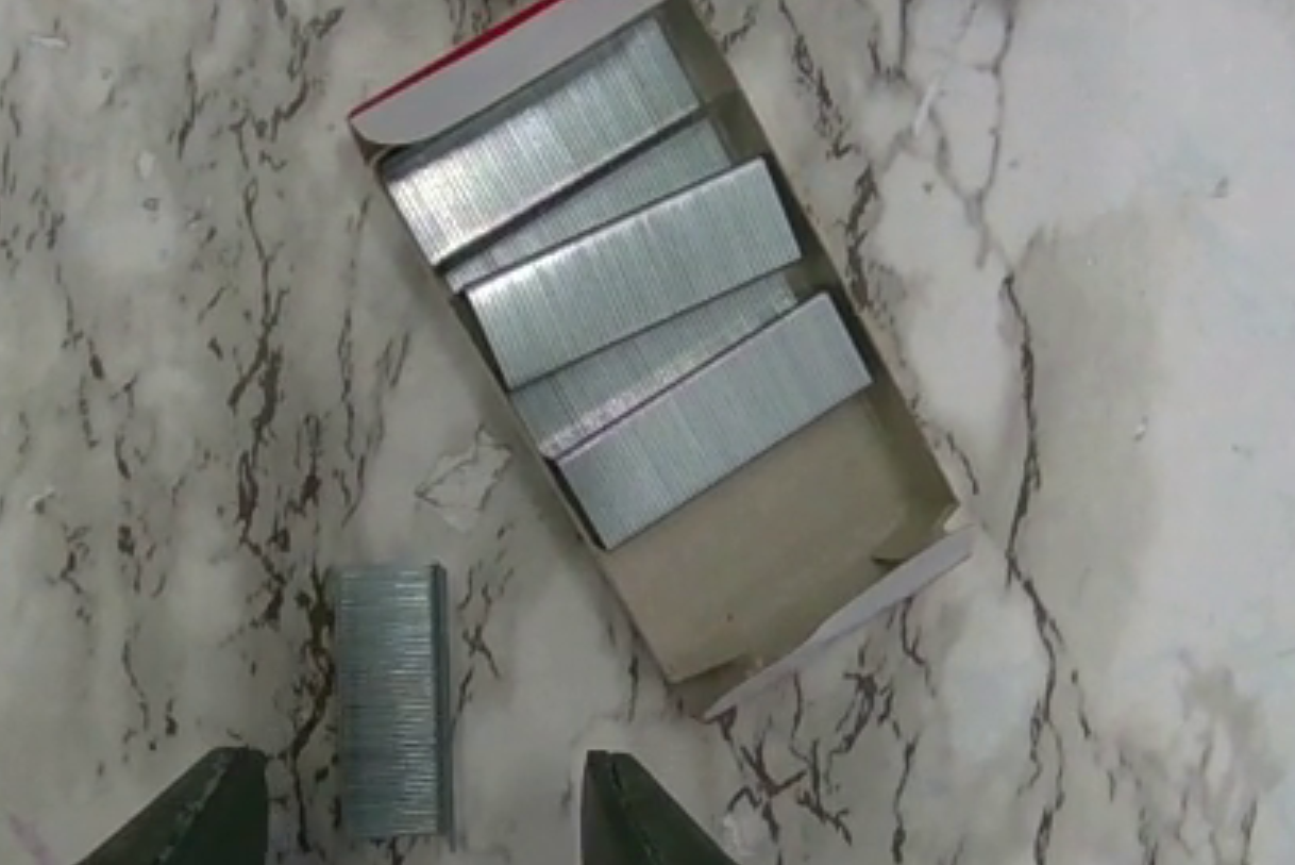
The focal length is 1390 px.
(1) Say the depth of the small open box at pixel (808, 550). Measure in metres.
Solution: I'd say 0.164 metres.
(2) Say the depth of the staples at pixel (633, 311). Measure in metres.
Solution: I'd say 0.152 metres.
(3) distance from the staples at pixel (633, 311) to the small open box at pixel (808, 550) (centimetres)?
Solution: It's about 3.6 centimetres.
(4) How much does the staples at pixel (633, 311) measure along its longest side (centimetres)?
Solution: My estimate is 3.6 centimetres.
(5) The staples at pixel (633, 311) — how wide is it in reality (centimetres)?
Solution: Something like 1.2 centimetres.
